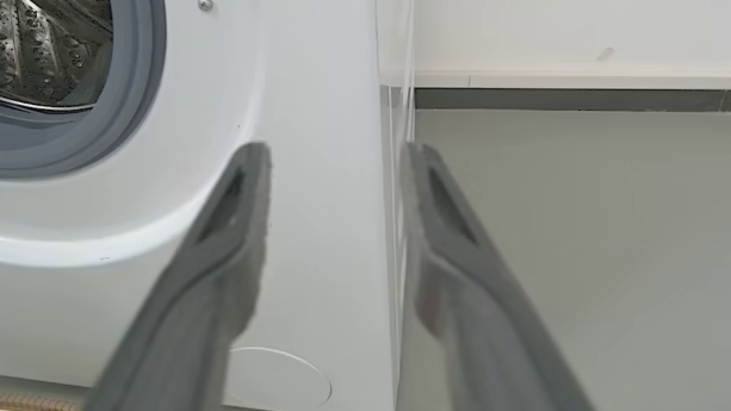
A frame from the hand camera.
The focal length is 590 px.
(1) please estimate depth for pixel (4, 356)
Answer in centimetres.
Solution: 62.2 centimetres.
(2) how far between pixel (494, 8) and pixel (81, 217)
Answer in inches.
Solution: 27.3 inches.
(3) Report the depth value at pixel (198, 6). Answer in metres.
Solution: 0.333 metres.
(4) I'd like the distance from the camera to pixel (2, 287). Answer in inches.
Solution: 20.7 inches.
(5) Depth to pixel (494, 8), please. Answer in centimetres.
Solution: 90.8 centimetres.
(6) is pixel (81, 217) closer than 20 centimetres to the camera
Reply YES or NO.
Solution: NO.
